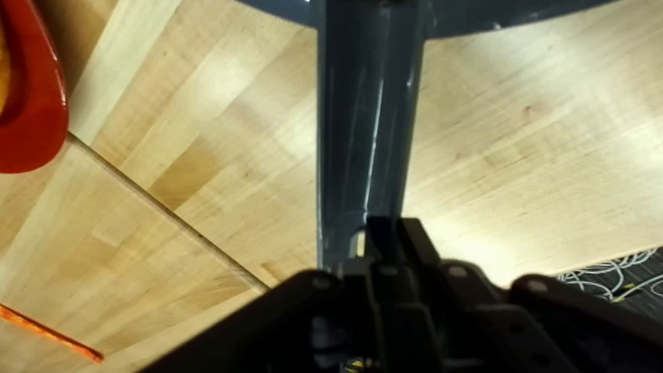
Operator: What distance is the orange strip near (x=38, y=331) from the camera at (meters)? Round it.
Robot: 0.67 meters.
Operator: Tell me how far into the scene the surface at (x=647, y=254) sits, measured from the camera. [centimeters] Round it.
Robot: 144 centimeters, roughly.
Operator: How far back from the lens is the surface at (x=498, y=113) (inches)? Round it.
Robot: Depth: 9 inches.
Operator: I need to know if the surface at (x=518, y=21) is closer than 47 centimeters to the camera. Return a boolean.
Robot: True
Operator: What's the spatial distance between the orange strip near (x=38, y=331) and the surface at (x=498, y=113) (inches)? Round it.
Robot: Best guess: 28 inches.
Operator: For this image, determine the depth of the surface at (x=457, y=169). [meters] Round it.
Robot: Roughly 0.26 meters.
